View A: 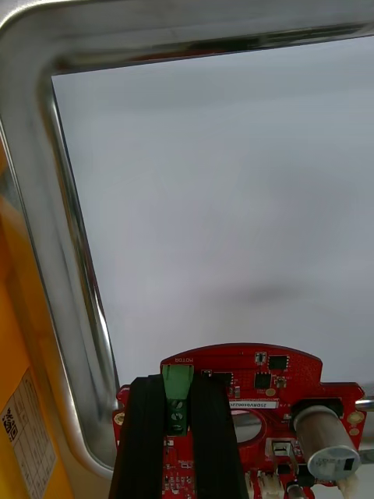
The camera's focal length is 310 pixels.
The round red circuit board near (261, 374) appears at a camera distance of 10.8 cm.
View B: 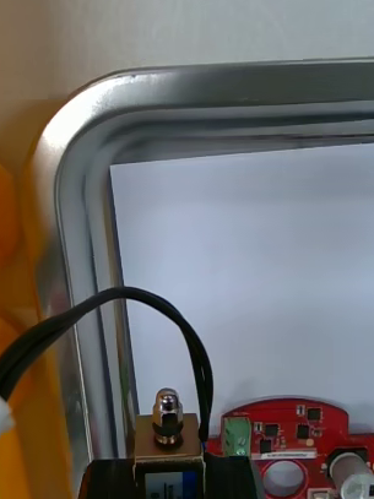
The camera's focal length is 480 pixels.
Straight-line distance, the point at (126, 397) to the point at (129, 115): 11.3 cm.
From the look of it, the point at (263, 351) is 19.6 cm from the camera.
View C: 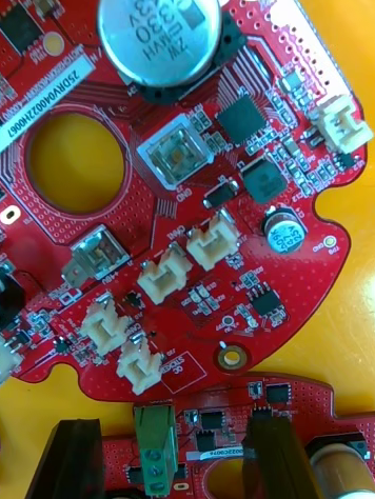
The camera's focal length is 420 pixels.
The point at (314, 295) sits 8.0 cm from the camera.
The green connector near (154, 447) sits 9.9 cm from the camera.
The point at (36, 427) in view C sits 11.8 cm from the camera.
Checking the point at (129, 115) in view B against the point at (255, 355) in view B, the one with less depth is the point at (129, 115) in view B.
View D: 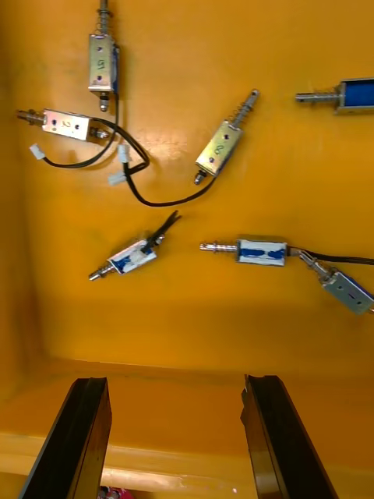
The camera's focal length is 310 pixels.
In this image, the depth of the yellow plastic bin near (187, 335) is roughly 21.9 cm.
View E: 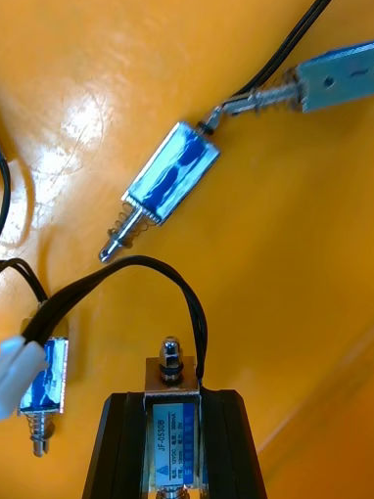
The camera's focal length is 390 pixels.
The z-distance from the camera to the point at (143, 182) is 11.4 cm.
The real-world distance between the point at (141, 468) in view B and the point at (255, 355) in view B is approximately 10.9 cm.
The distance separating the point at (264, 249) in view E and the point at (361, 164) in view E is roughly 4.3 cm.
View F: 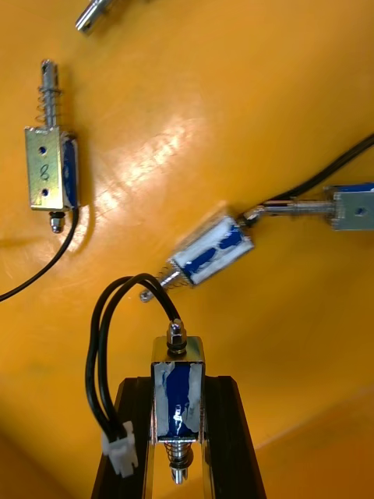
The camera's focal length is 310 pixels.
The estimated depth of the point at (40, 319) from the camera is 14.6 cm.
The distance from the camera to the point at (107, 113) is 11.7 cm.
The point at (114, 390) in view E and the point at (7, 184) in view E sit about 8.5 cm from each other.
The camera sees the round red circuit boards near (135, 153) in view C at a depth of 7.2 cm.
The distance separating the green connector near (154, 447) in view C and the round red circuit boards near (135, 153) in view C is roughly 6.9 cm.
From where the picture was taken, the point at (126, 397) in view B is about 19.4 cm away.
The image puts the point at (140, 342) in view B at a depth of 19.1 cm.
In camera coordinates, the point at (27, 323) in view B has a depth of 18.8 cm.
